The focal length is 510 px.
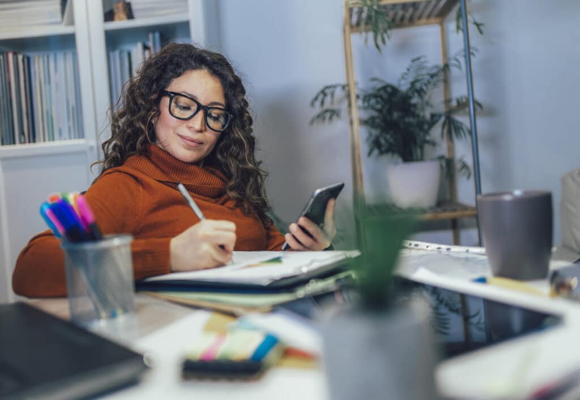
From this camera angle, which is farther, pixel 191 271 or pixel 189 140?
pixel 189 140

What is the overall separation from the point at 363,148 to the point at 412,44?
0.48m

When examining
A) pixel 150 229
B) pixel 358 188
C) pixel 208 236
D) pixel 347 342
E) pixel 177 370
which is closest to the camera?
pixel 347 342

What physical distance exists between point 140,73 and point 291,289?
1.03 metres

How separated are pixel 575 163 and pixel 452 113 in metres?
0.59

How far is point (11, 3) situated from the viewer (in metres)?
1.86

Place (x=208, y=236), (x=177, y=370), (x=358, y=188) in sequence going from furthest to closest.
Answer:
1. (x=358, y=188)
2. (x=208, y=236)
3. (x=177, y=370)

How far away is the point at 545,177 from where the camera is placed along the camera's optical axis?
2.16 meters

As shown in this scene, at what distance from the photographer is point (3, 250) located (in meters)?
1.83

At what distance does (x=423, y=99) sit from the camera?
81.5 inches

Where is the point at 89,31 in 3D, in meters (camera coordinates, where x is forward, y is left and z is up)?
(1.83, 0.72, 0.60)

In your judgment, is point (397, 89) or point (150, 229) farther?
point (397, 89)

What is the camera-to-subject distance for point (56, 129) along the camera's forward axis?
6.15 feet

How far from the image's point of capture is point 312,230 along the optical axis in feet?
3.46

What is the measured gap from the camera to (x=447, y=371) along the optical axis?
1.12ft

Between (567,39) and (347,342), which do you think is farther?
(567,39)

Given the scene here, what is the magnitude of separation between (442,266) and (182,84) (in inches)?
34.9

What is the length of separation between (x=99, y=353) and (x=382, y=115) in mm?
1723

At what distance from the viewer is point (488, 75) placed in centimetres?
213

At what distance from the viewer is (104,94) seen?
183 cm

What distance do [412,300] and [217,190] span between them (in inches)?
35.8

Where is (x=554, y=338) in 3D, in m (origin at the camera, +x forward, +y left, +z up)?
(0.39, -0.20, -0.10)

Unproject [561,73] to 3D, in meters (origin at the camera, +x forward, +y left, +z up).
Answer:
(2.13, -1.14, 0.53)
